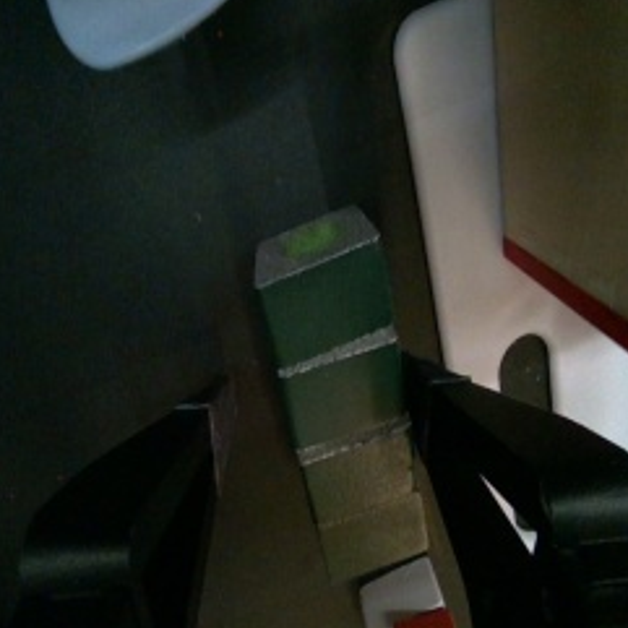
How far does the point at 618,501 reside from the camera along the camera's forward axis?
72mm

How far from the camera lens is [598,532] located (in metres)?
0.07

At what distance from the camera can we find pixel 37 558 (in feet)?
0.22

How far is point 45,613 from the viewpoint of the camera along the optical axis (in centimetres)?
6.7

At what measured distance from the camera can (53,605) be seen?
6.7 cm
